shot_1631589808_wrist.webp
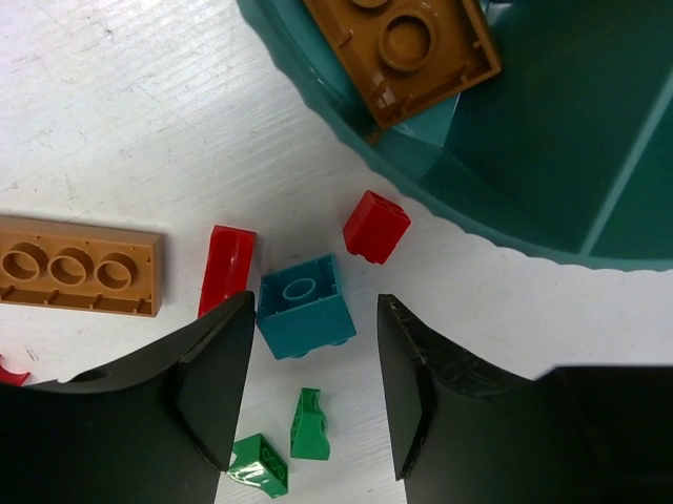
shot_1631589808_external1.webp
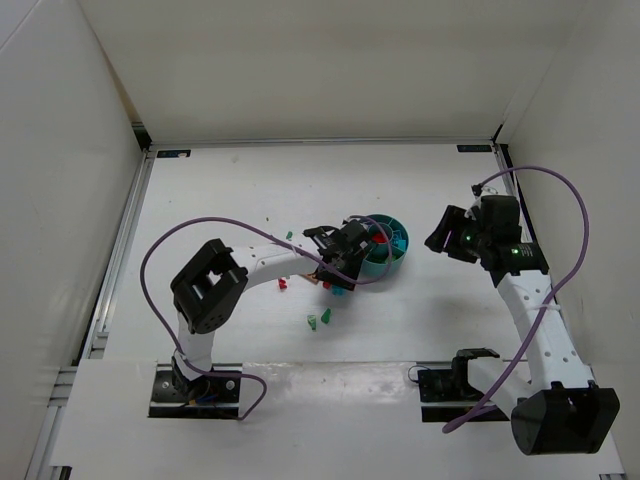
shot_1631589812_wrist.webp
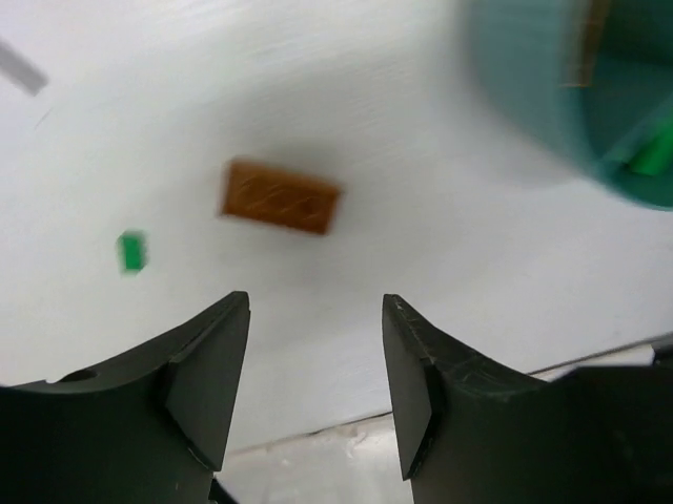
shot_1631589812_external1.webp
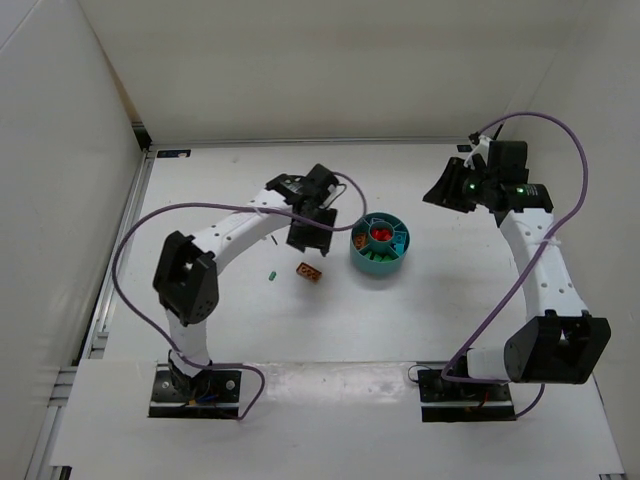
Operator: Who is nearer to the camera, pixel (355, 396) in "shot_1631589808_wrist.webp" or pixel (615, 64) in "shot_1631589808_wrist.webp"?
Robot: pixel (615, 64) in "shot_1631589808_wrist.webp"
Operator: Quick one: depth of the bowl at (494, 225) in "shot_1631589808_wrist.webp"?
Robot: 6.3 cm
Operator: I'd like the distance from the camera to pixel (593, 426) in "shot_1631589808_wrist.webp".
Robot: 3.3 cm
